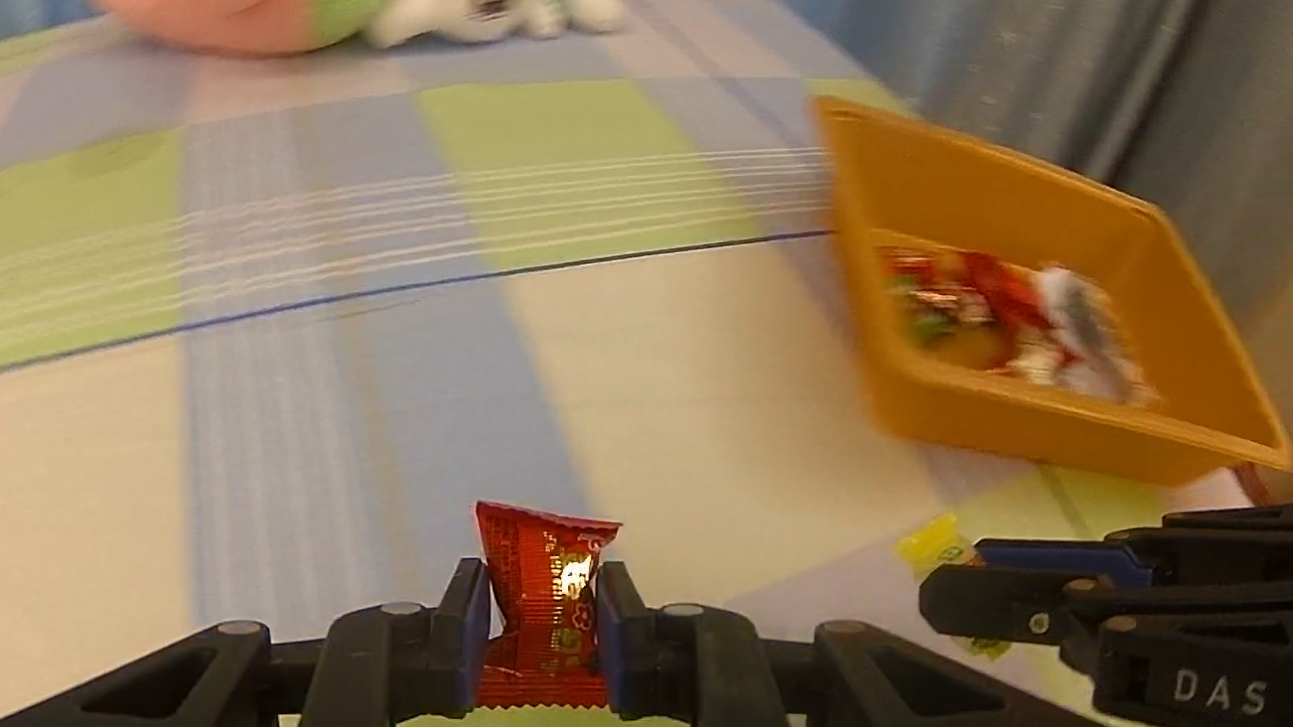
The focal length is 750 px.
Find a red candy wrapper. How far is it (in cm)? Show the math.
Location: (540, 593)
Endpoints: (547, 512), (547, 706)
Size in the image = 706 − 512 = 194 px
True size ≈ 4.2 cm
Distance = focal length × true size ÷ size in the image = 750 × 4.2 ÷ 194 = 16.2 cm
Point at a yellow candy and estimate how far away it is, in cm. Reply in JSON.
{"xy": [933, 545], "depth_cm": 18.1}
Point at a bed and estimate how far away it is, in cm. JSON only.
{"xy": [267, 414], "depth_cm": 27.7}
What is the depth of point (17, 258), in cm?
31.6
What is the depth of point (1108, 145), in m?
0.990
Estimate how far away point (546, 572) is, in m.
0.154
